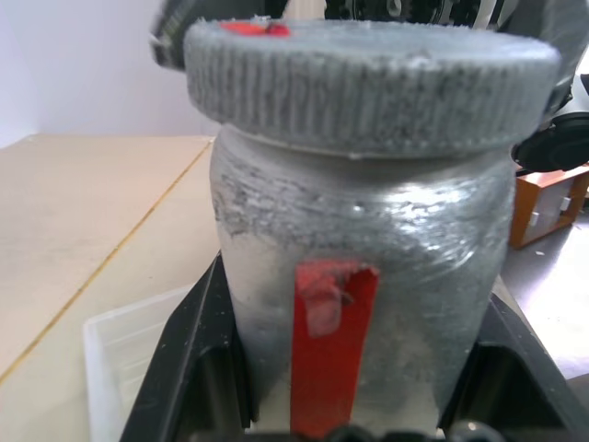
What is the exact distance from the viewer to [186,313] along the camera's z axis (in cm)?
6.5

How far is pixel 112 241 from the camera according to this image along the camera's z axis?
39.5cm

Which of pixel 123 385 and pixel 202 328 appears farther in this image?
pixel 123 385

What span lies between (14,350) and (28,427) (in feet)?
0.25

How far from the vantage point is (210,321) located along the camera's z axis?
0.06 m

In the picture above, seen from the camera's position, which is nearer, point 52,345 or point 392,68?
point 392,68

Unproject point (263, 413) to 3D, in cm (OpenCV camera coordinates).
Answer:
(-0.6, 3.6, 6.7)

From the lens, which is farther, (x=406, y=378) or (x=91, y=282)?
(x=91, y=282)

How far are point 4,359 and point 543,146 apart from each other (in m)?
0.45

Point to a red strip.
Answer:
(328,341)

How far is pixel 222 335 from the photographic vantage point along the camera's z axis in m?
0.06

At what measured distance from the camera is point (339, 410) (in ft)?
0.20

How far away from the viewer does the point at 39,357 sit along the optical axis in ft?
0.86

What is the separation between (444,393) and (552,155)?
0.31 meters

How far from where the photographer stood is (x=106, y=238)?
40.1cm

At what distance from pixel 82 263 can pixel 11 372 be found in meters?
0.13

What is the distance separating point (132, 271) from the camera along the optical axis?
352 millimetres

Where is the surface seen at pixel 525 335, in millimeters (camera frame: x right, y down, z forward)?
(39, 20, 62)
